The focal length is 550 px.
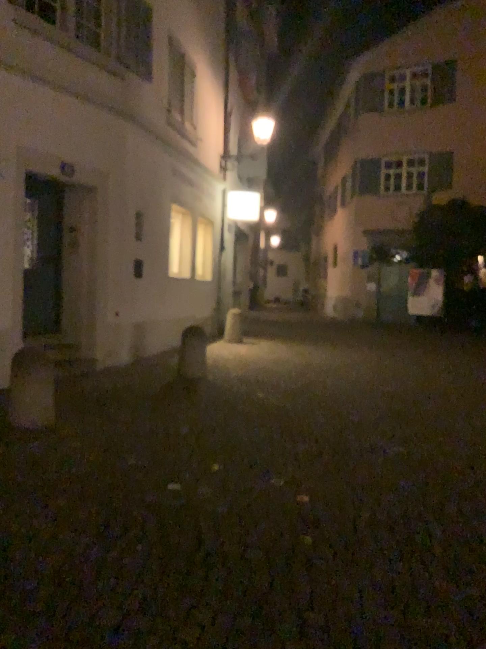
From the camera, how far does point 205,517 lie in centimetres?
328

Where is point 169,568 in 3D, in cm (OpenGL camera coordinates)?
(-36, -124, -273)

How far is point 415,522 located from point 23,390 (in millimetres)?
3319

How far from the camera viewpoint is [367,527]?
129 inches

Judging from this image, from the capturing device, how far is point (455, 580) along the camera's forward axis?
2.77 m

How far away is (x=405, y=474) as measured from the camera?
4203 mm

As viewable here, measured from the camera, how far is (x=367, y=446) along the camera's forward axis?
4.82 meters

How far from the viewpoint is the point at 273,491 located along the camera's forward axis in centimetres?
371

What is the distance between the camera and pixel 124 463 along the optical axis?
13.2 ft

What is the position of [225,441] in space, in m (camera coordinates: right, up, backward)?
(-0.14, -1.06, -4.71)

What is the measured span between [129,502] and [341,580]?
1.40 metres

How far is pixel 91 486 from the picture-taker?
360 centimetres

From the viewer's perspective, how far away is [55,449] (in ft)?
13.8

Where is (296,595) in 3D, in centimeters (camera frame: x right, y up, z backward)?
(25, -129, -254)
